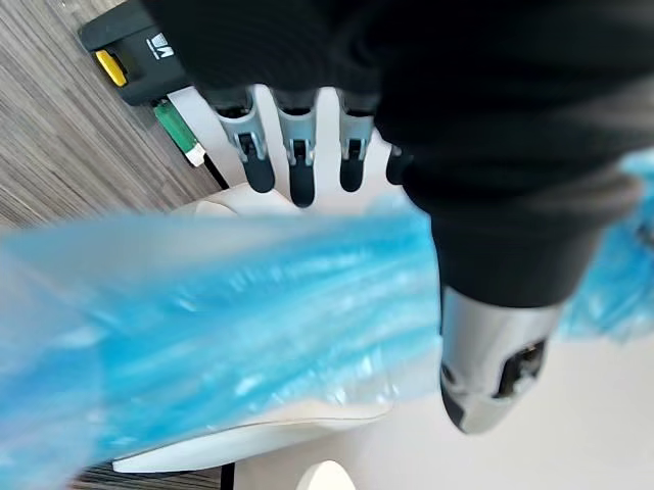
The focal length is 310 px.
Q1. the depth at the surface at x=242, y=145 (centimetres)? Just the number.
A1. 14.7

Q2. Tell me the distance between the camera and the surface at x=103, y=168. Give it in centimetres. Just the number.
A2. 100.2

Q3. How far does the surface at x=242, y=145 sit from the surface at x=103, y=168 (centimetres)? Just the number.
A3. 113.6

